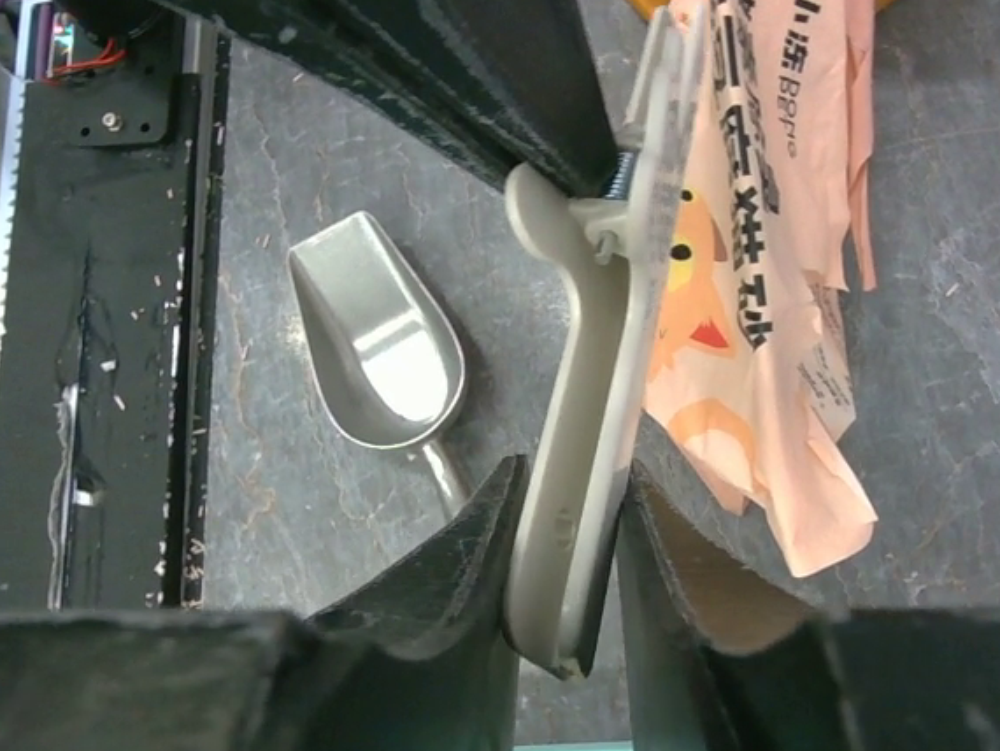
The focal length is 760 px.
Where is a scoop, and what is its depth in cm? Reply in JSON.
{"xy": [379, 332], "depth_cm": 44.7}
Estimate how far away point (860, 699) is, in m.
0.035
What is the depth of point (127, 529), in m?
0.444
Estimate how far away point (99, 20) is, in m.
0.467
